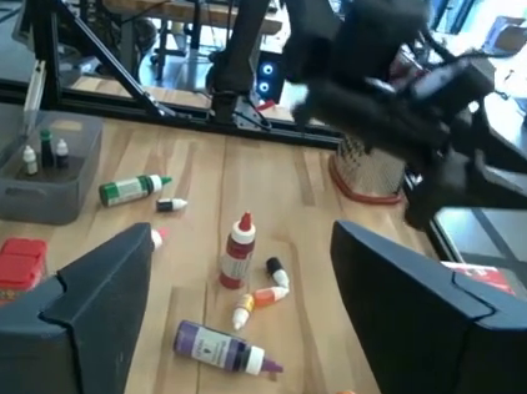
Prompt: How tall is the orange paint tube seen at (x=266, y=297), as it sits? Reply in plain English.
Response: Its top is 0.018 meters up.

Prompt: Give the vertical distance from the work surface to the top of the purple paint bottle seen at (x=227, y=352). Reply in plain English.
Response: Its top is 0.035 meters up.

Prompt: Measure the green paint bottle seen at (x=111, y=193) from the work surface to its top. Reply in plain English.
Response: It stands 0.031 meters high.

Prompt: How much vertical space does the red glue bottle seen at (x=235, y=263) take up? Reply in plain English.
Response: It stands 0.108 meters high.

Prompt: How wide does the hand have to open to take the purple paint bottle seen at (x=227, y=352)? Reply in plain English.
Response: Something like 0.034 meters.

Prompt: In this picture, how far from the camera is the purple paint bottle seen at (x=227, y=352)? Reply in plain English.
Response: The depth is 0.428 meters.

